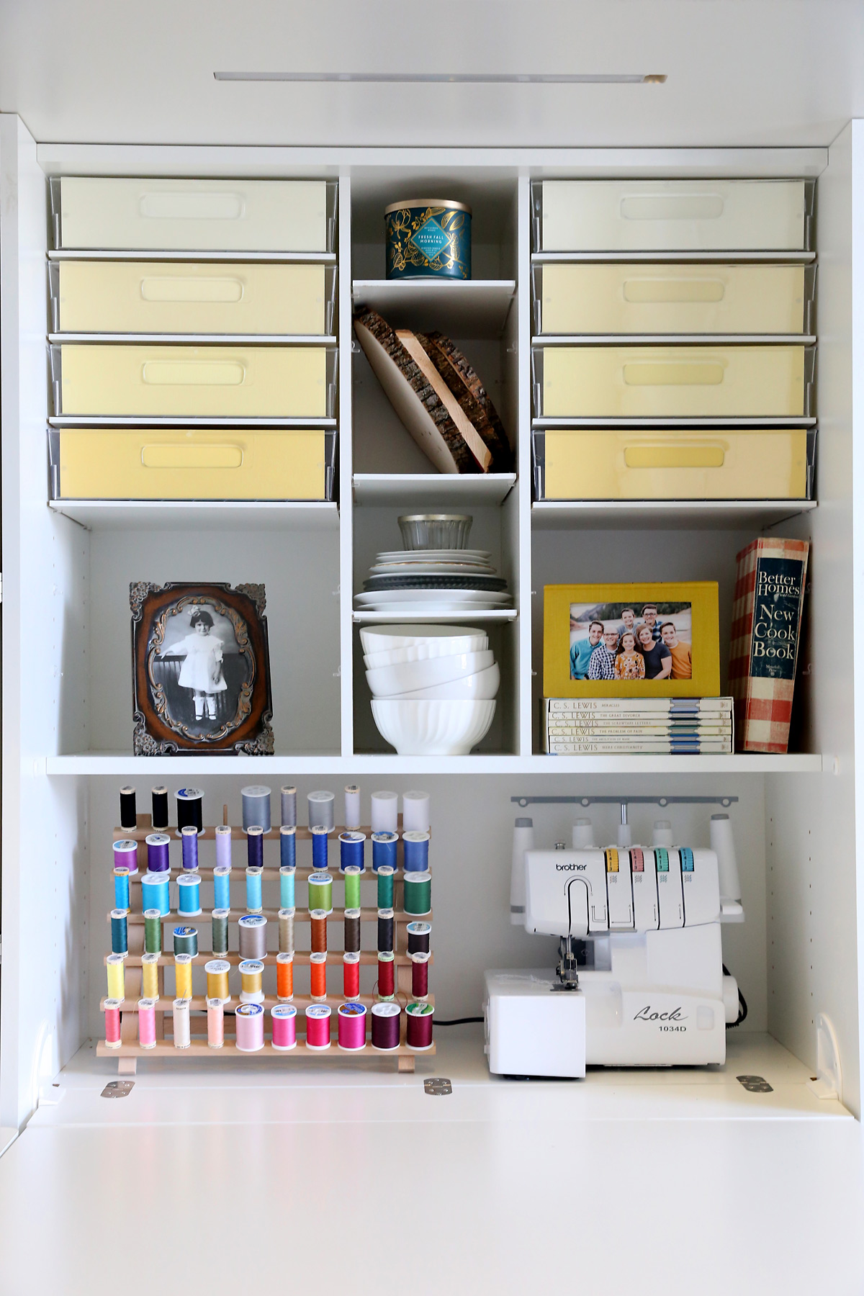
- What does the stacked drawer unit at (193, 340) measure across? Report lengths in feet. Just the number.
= 1.1
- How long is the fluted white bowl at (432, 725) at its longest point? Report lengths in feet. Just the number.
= 0.4
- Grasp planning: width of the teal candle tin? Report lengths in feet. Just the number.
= 0.3
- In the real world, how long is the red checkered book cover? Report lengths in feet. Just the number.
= 0.8
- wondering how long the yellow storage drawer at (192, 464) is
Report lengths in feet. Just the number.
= 1.0
